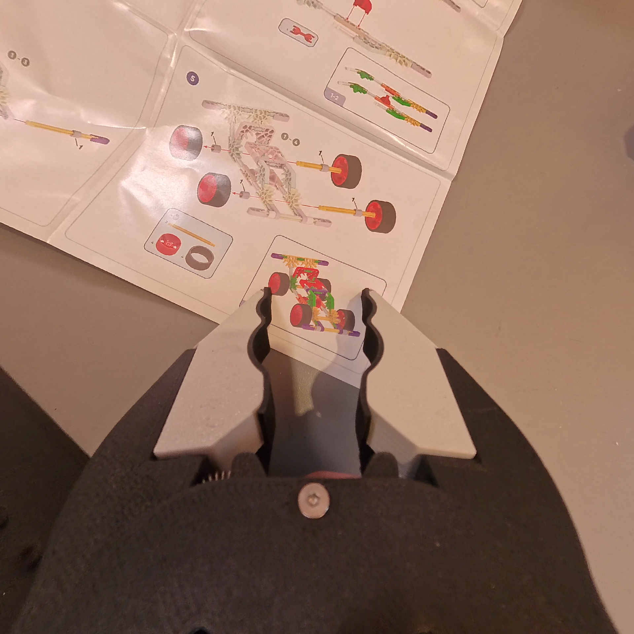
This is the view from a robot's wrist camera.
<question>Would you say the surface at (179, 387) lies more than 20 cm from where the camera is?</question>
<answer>no</answer>
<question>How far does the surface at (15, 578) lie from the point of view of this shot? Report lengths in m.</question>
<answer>around 0.105 m</answer>
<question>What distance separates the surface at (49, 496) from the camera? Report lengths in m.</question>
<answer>around 0.115 m</answer>
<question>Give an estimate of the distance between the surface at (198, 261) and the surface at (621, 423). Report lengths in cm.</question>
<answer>around 24.6 cm</answer>
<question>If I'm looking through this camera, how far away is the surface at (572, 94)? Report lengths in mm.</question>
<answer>around 191 mm</answer>
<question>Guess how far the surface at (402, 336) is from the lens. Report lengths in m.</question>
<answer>around 0.098 m</answer>
